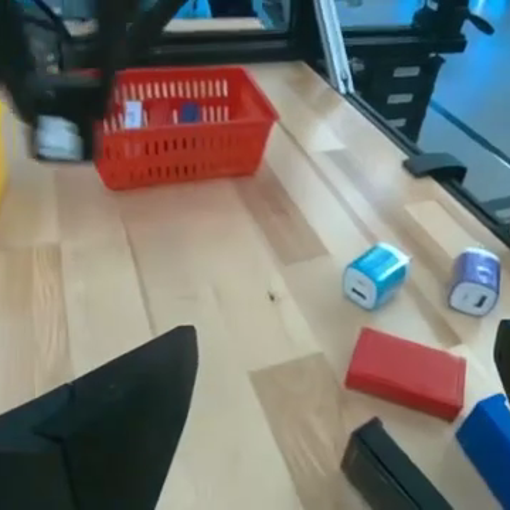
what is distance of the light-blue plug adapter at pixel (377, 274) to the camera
29 centimeters
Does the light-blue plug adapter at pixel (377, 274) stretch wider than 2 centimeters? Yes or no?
yes
